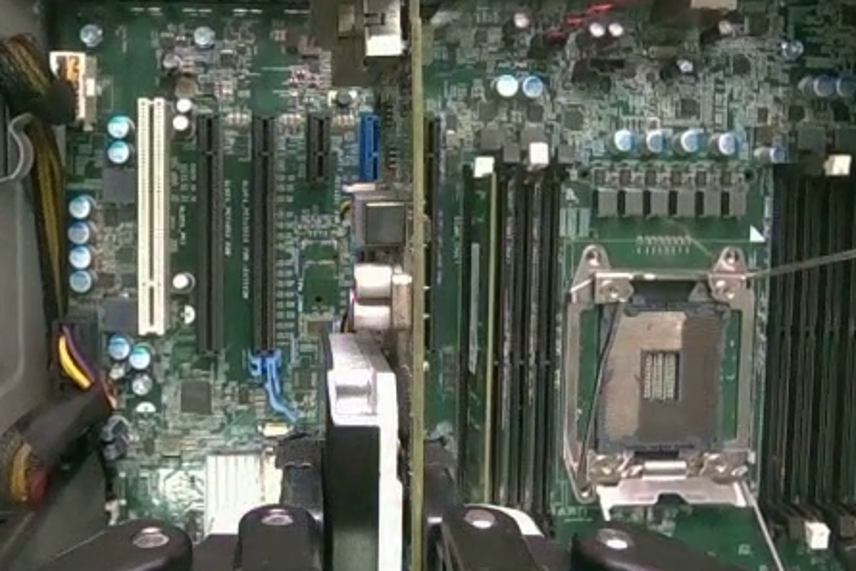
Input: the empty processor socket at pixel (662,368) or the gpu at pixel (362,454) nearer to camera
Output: The gpu.
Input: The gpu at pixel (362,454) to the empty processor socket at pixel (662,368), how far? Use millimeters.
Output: 219 mm.
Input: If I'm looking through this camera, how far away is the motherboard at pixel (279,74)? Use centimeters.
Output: 28.6 cm.
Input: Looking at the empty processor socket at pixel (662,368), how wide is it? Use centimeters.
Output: 7.6 cm.
